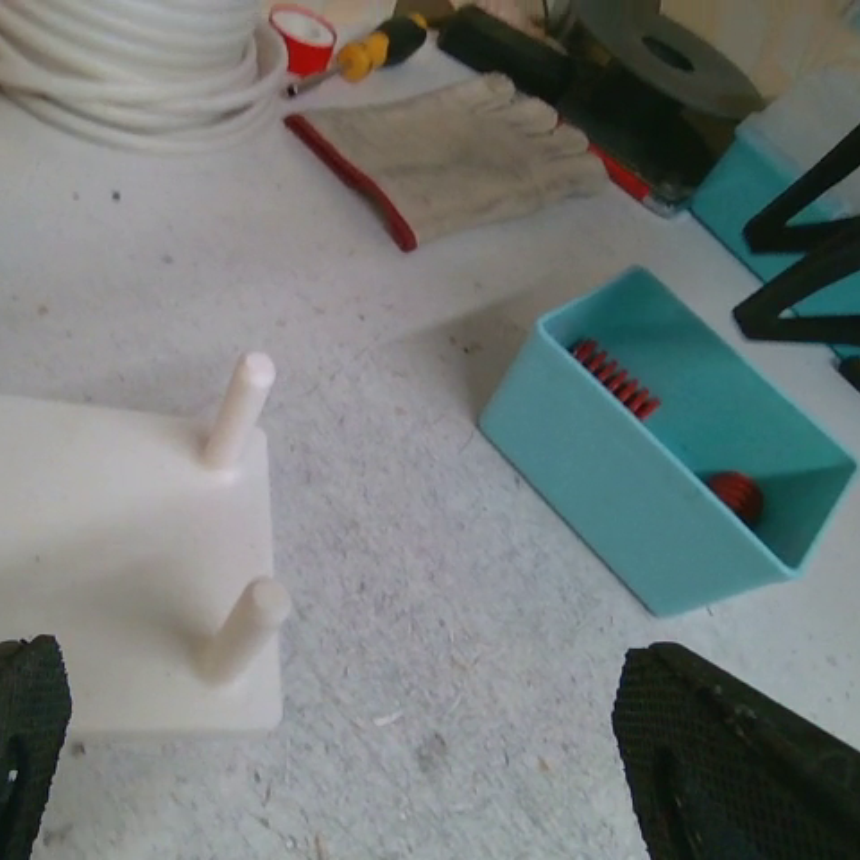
the teal box at (622, 475) range from camera: 29.7 cm
the teal box at (622, 475) span across: 13.7 cm
